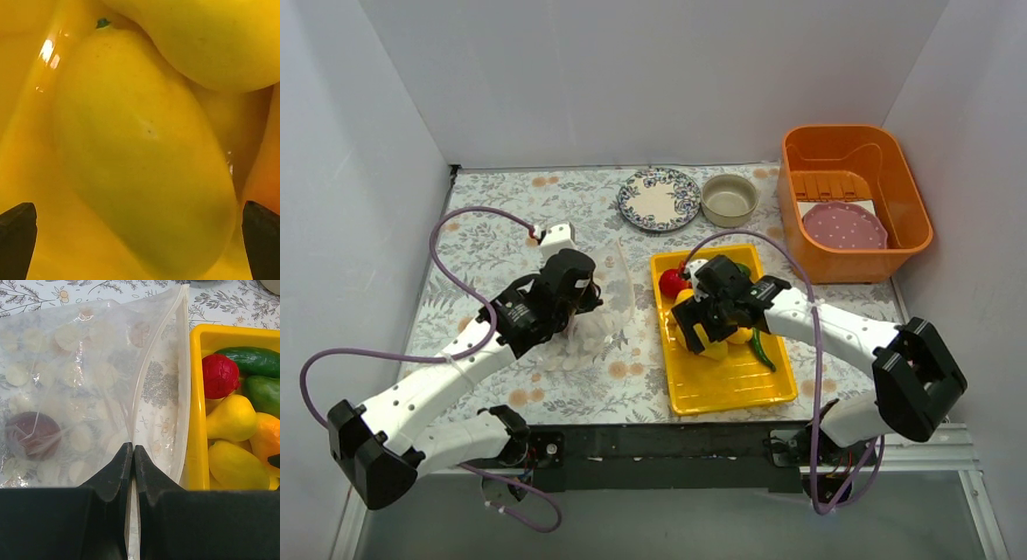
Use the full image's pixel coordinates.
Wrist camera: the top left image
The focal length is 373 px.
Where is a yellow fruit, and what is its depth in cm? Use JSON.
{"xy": [142, 149], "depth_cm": 13.4}
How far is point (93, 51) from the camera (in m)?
0.137
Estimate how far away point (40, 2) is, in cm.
15.1
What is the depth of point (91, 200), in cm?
15.0
